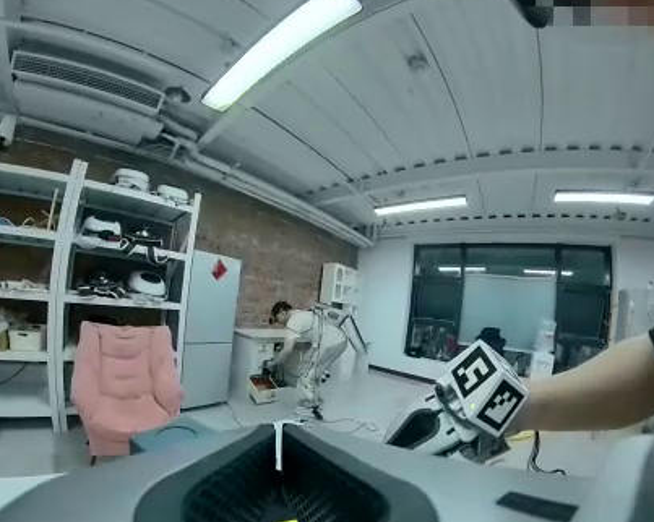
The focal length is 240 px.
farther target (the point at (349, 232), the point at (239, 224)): the point at (349, 232)
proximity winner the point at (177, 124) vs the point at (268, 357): the point at (177, 124)
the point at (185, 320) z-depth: 1.8 metres
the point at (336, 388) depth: 3.4 metres
